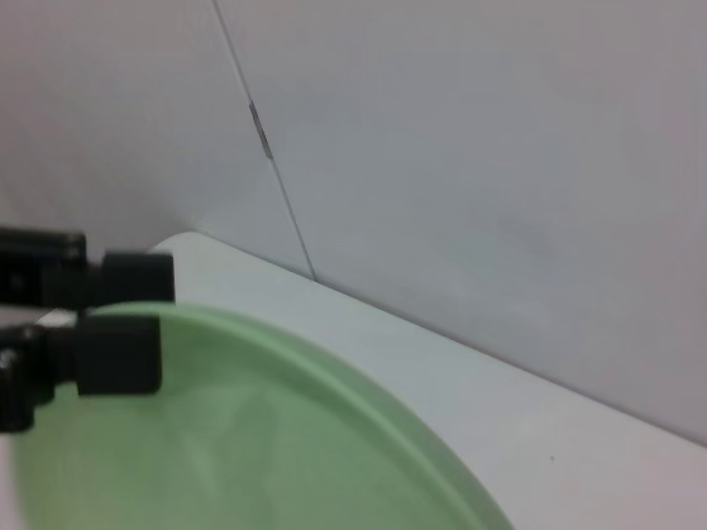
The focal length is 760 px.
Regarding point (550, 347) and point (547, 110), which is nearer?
point (547, 110)

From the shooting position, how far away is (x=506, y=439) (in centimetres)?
46.2

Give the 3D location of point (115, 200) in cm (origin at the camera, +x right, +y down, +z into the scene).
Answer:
(-29.2, -7.9, 94.4)

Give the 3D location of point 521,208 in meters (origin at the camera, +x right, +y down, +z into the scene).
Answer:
(0.093, -0.031, 0.424)

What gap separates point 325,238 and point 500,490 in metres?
0.253

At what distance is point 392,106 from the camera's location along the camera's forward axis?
1.493 ft

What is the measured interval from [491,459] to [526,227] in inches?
5.47

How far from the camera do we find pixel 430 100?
0.428m

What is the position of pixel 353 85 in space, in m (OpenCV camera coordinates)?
(0.000, -0.110, 0.472)

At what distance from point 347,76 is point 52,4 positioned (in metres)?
0.411

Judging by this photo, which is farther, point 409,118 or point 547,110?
point 409,118

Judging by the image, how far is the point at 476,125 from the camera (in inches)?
16.25

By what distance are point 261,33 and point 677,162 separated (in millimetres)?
290

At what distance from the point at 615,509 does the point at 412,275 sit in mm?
208

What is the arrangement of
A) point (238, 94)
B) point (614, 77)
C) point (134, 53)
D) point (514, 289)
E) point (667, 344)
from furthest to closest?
1. point (134, 53)
2. point (238, 94)
3. point (514, 289)
4. point (667, 344)
5. point (614, 77)

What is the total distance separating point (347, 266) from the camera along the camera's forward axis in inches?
24.04

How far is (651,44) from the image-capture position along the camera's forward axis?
314 mm

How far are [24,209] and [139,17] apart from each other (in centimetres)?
81.7

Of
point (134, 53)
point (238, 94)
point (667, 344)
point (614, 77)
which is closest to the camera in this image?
point (614, 77)

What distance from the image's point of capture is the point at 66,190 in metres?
1.074

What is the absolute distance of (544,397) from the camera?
0.483m

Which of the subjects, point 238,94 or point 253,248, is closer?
point 238,94

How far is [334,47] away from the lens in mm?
464
